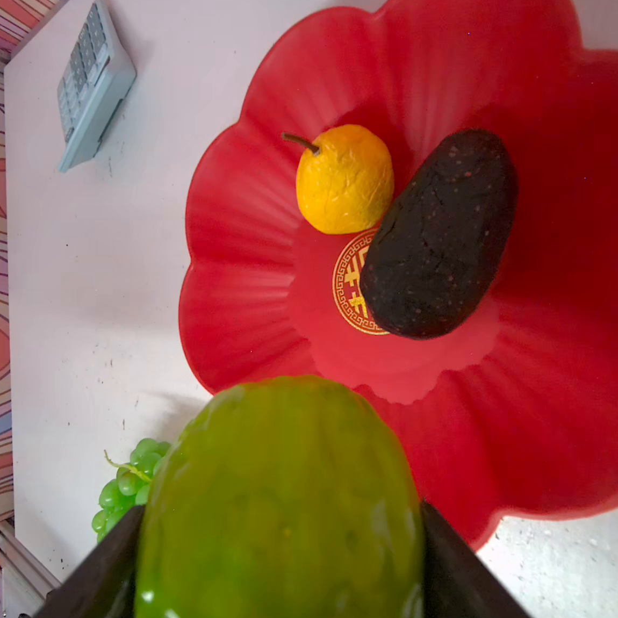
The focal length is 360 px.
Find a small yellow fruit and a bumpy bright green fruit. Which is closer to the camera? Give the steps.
Small yellow fruit: pixel (346, 174), depth ~ 17.9 cm
Bumpy bright green fruit: pixel (281, 544), depth ~ 6.1 cm
Compare the depths: 6.1 < 17.9
Closer: bumpy bright green fruit
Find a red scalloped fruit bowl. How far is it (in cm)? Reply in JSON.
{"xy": [536, 409], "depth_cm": 16.1}
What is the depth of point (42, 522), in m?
0.52
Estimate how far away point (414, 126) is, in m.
0.19
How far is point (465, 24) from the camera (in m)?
0.15
